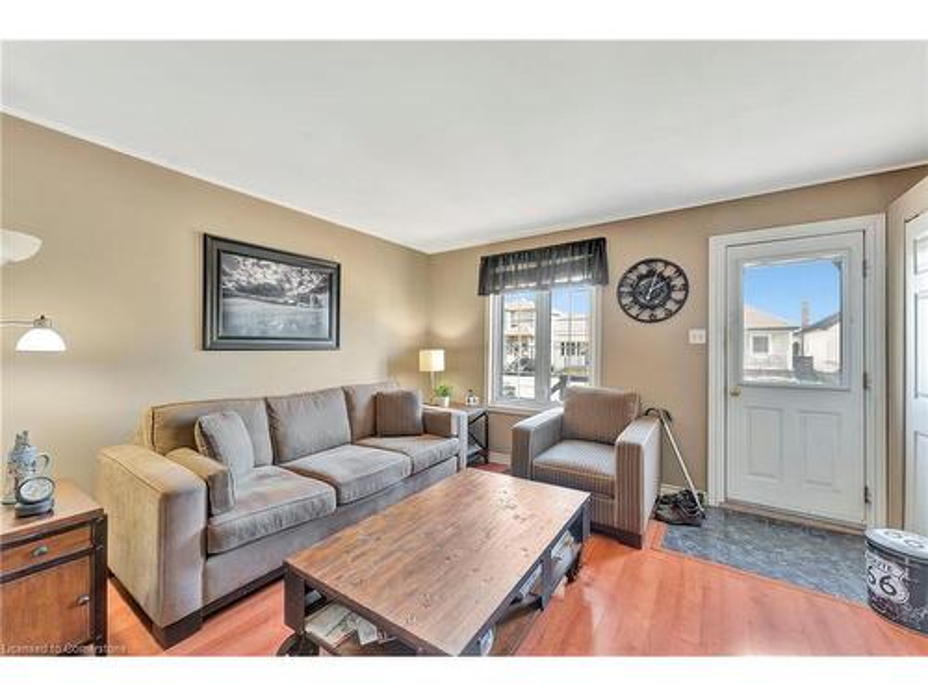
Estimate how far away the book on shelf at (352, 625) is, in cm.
119.2
